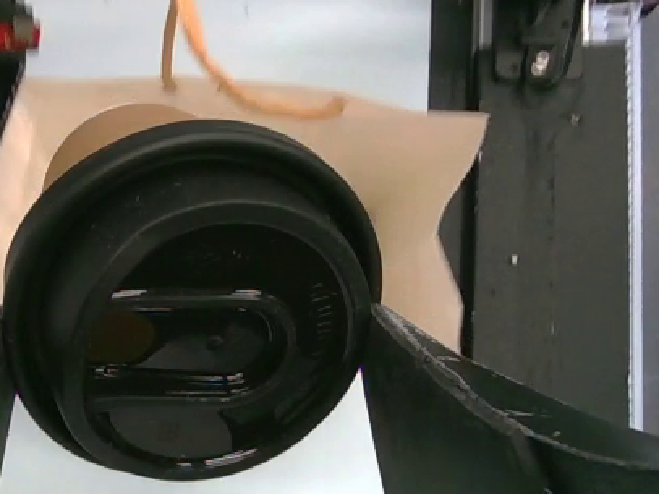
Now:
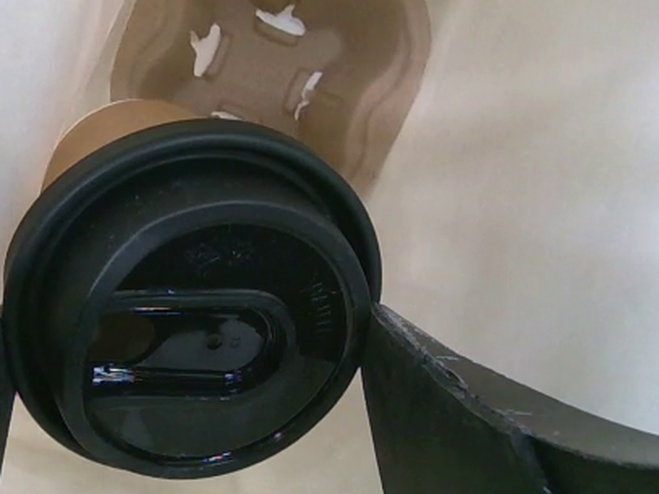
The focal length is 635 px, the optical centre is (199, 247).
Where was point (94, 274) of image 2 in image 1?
moved
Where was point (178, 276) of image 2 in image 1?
moved
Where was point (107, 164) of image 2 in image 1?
moved
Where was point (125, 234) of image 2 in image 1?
moved
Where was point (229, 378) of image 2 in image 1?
moved
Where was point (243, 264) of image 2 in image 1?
moved
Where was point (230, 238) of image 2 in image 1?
moved
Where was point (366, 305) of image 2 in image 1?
on the gripper
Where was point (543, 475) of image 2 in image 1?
on the gripper
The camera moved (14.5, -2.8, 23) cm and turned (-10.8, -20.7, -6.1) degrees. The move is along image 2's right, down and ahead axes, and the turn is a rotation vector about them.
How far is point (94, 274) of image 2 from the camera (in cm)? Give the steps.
Same point in image 1: it moved, so can't triangulate
Estimated depth ~ 11.7 cm
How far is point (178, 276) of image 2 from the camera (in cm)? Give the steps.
Same point in image 1: it moved, so can't triangulate
Estimated depth ~ 12.6 cm
